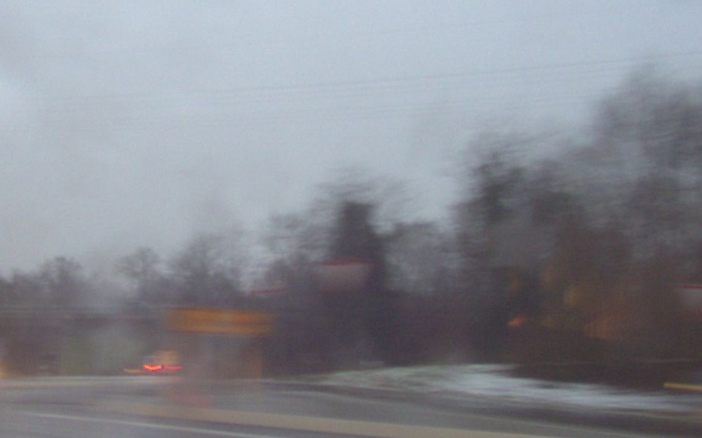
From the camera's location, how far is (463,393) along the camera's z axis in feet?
102

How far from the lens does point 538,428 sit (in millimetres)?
10317

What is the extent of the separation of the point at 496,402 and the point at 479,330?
13.1 m

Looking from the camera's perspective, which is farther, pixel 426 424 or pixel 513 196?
pixel 513 196

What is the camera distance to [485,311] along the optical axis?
4129 cm

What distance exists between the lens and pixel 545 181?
95.8ft

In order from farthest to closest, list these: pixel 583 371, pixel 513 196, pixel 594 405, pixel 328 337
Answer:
1. pixel 513 196
2. pixel 583 371
3. pixel 594 405
4. pixel 328 337

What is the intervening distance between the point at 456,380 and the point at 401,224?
18743 mm

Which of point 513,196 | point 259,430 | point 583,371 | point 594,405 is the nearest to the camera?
point 259,430

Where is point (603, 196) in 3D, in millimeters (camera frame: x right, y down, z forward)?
(7102, -507, 26683)

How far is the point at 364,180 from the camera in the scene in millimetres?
16333

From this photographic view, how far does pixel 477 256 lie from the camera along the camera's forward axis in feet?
130

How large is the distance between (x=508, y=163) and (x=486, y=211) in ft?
8.27

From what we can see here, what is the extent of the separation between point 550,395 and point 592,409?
2923 mm

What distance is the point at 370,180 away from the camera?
16341mm

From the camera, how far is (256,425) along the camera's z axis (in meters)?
12.1

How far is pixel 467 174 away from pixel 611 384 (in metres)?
17.0

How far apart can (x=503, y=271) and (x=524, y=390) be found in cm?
1226

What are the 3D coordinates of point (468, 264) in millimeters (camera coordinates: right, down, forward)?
(5395, 2193, 41885)

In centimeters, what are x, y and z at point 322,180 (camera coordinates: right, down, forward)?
(-58, -71, 1630)

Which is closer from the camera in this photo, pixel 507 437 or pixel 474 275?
pixel 507 437

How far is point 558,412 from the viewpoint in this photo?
79.9 feet

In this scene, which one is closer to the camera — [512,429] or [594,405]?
[512,429]
